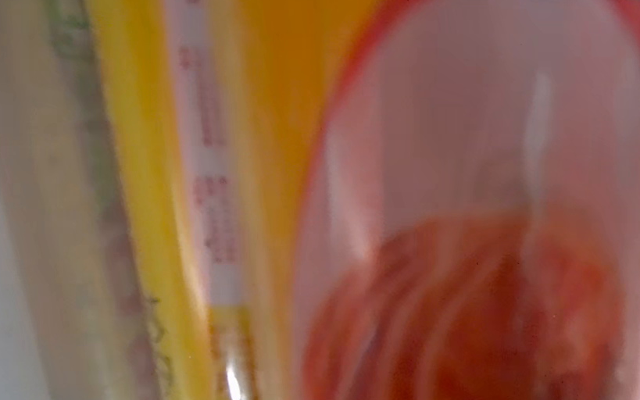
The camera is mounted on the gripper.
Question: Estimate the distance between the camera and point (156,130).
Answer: The image puts point (156,130) at a depth of 7.6 cm.

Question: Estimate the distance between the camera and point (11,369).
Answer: The image puts point (11,369) at a depth of 8.0 cm.

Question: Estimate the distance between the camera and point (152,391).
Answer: The image puts point (152,391) at a depth of 8.7 cm.

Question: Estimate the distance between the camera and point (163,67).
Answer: The image puts point (163,67) at a depth of 7.4 cm.

